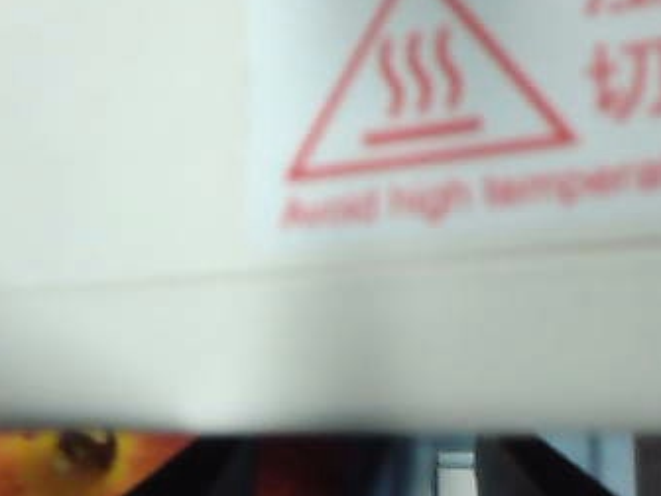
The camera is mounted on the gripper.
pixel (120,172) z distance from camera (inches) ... 3.0
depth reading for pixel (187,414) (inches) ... 2.9
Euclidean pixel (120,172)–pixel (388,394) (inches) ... 1.2
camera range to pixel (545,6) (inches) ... 2.5
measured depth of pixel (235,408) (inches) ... 2.8
